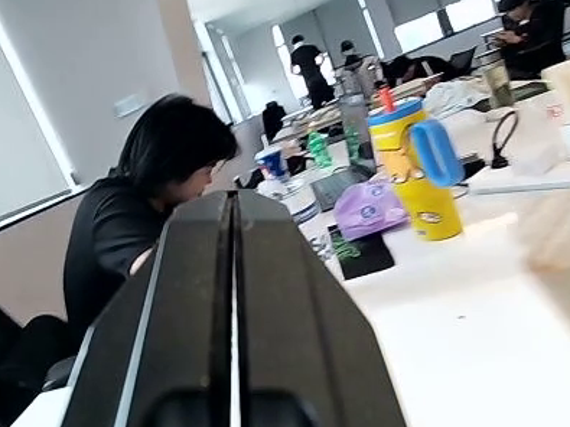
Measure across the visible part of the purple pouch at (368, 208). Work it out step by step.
Real size ≈ 8.8 cm
Edge pixels: (360, 183), (376, 231)
Apparent size = sqrt((376 - 360)^2 + (231 - 183)^2) = 51 px
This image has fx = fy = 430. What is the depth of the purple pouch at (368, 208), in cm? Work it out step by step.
Depth = focal length * real size / apparent size = 430 * 8.8 / 51 = 74.2 cm
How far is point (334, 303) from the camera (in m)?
0.063
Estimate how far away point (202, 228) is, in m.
0.079
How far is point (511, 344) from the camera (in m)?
0.390
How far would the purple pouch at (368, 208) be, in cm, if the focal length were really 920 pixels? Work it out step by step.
Depth = focal length * real size / apparent size = 920 * 8.8 / 51 = 158.7 cm
